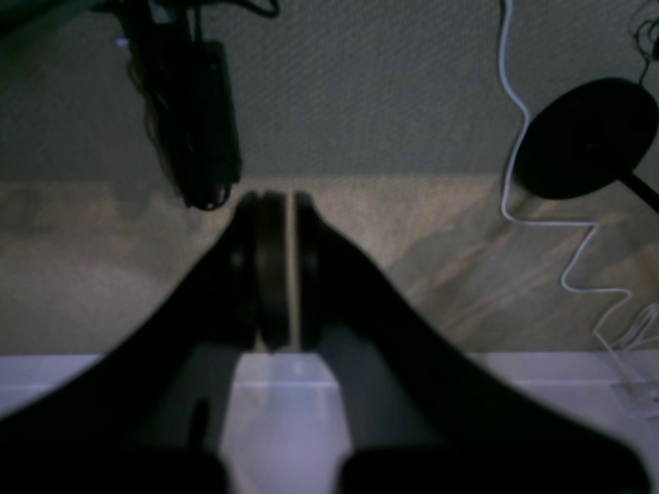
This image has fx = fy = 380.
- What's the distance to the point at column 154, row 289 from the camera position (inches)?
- Approximately 33.3 in
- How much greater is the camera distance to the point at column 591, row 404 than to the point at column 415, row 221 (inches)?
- Approximately 15.1 in
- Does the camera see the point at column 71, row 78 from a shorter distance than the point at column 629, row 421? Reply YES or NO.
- YES
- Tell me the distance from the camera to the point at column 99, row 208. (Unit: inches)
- Approximately 26.8 in
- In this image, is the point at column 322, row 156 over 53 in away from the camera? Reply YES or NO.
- NO
